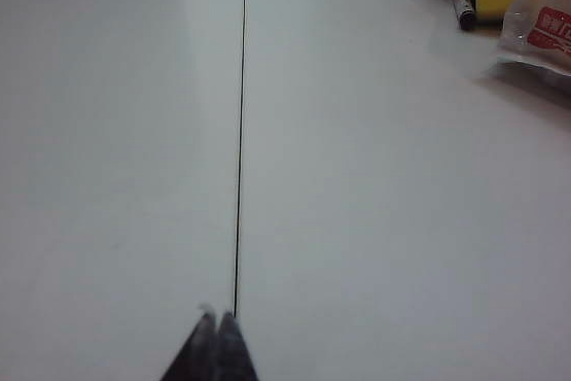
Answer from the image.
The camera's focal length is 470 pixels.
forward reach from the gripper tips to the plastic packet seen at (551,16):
0.280 m
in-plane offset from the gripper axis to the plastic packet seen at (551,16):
Right: 0.213 m, down: 0.024 m
